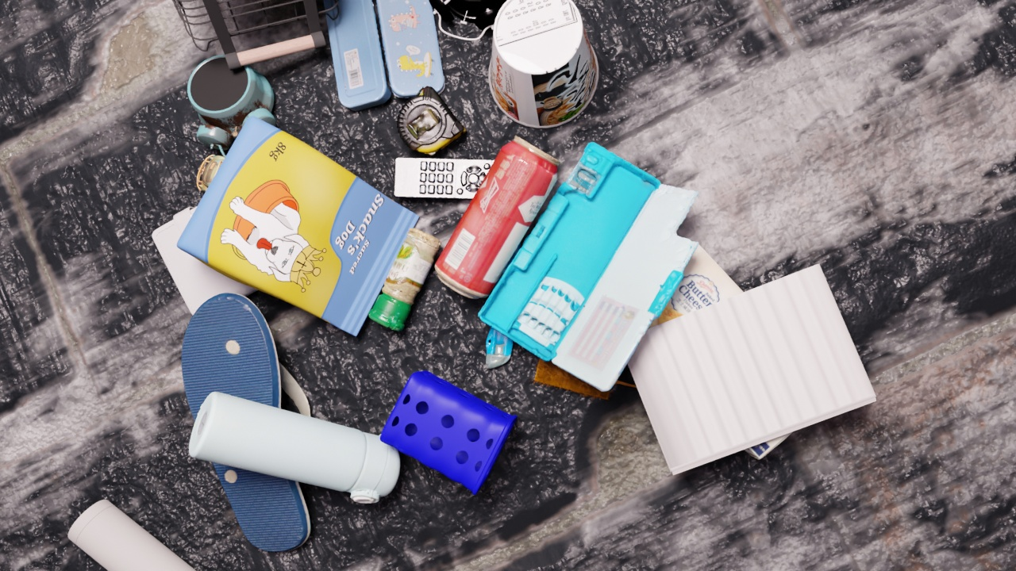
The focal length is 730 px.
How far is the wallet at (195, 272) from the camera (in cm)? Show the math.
Opposite edges: (182, 210), (246, 295)
Physical size ≈ 12.1 cm
Size in pixels = sqrt((246 - 182)^2 + (295 - 210)^2) = 106 px
Depth = focal length * physical size / size in pixels = 730 * 12.1 / 106 = 83.3 cm
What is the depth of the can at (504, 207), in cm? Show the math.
Opposite edges: (538, 149), (456, 292)
Physical size ≈ 17.4 cm
Size in pixels = sqrt((538 - 456)^2 + (292 - 149)^2) = 165 px
Depth = focal length * physical size / size in pixels = 730 * 17.4 / 165 = 77.0 cm
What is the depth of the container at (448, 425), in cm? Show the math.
Opposite edges: (395, 403), (498, 455)
Physical size ≈ 12.1 cm
Size in pixels = sqrt((498 - 395)^2 + (455 - 403)^2) = 115 px
Depth = focal length * physical size / size in pixels = 730 * 12.1 / 115 = 76.8 cm
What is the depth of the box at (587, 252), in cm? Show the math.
Opposite edges: (654, 177), (538, 357)
Physical size ≈ 22.3 cm
Size in pixels = sqrt((654 - 538)^2 + (357 - 177)^2) = 214 px
Depth = focal length * physical size / size in pixels = 730 * 22.3 / 214 = 76.1 cm
